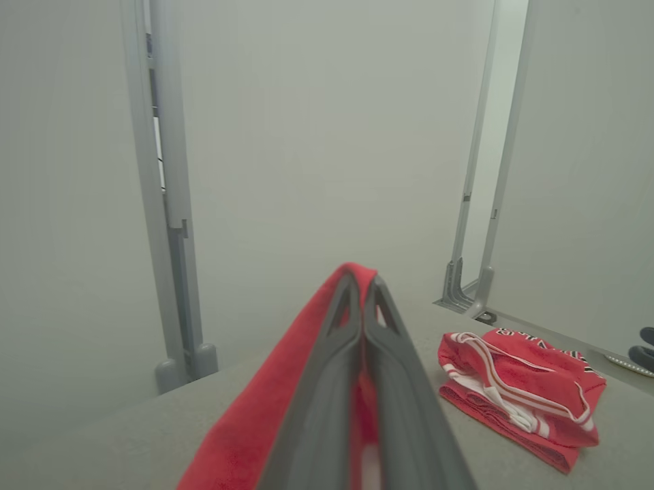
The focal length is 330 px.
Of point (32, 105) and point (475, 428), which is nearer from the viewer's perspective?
point (475, 428)

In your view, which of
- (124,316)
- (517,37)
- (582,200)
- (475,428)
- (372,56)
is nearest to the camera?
(475,428)

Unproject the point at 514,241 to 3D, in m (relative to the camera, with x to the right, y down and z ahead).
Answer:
(0.642, -0.012, 1.078)

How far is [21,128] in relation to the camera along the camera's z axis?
1.522ft

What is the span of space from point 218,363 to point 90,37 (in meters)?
0.603

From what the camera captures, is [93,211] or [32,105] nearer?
[32,105]

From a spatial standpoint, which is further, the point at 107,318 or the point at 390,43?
the point at 390,43

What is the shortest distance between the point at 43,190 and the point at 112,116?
5.47 inches

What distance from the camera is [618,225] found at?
0.841 meters

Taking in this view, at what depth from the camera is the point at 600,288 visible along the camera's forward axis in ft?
2.941

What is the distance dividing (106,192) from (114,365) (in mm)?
294

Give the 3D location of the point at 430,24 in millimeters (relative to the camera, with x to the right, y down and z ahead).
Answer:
(282, -602, 894)

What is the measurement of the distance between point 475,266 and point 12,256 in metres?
1.344

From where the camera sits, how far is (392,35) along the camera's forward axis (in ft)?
2.699

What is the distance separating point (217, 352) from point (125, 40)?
0.574 m

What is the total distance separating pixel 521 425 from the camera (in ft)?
1.019

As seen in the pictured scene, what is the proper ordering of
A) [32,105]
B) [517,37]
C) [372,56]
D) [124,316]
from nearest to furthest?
1. [32,105]
2. [124,316]
3. [372,56]
4. [517,37]

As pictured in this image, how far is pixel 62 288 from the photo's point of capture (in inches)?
20.83

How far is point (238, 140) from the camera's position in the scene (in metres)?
0.652

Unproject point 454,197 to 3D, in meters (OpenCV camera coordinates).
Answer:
(0.464, -0.176, 1.181)

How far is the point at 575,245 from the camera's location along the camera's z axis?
93.3 cm

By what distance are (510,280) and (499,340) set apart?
0.802 m

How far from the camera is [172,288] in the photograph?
64.1 cm
